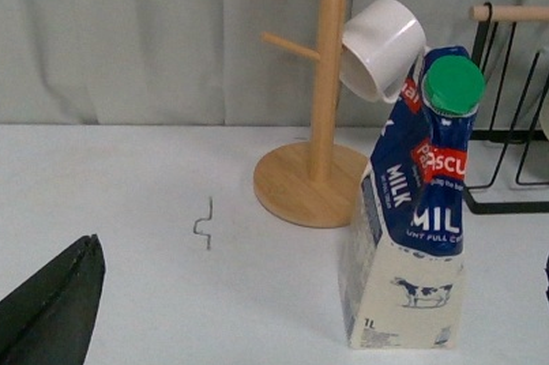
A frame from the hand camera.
### How far off is the green cap at pixel (454, 81) from the hand's fingertips (centimetres)?
20.7 cm

